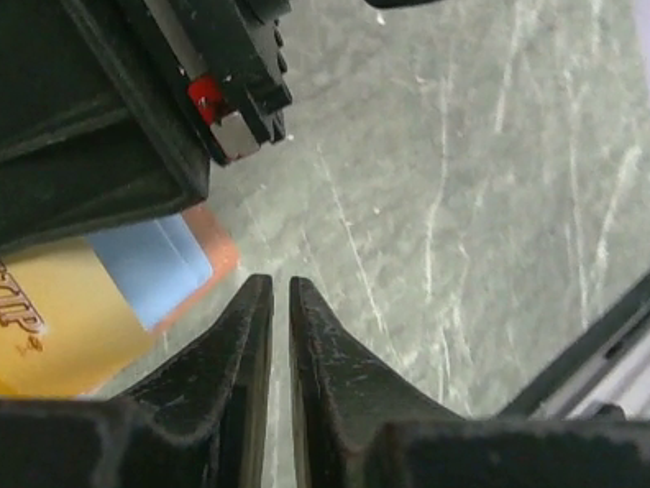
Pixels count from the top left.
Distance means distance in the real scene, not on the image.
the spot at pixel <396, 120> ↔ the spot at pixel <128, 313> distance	165 mm
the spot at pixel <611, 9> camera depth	437 mm
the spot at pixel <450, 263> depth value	326 mm
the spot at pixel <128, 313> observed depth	187 mm
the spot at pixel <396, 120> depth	301 mm
